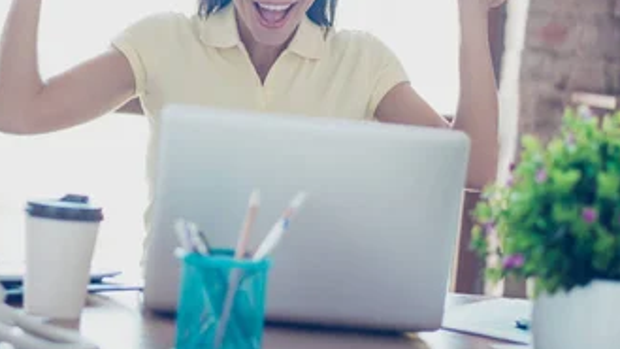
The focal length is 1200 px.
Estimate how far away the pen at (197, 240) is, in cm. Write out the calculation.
Edge pixels: (189, 222), (206, 255)
Physical span across the view ≈ 3.5 cm
Apparent span = √((206 - 189)² + (255 - 222)²) = 37 px
Depth = focal length × physical span / apparent span = 1200 × 3.5 / 37 = 113.5 cm
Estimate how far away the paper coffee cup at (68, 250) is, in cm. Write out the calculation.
Edge pixels: (65, 194), (62, 321)
Physical span across the view ≈ 13.3 cm
Apparent span = √((65 - 62)² + (321 - 194)²) = 127 px
Depth = focal length × physical span / apparent span = 1200 × 13.3 / 127 = 125.7 cm
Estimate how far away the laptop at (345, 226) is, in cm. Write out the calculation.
Edge pixels: (148, 208), (458, 234)
Physical span across the view ≈ 32.3 cm
Apparent span = √((458 - 148)² + (234 - 208)²) = 311 px
Depth = focal length × physical span / apparent span = 1200 × 32.3 / 311 = 124.6 cm
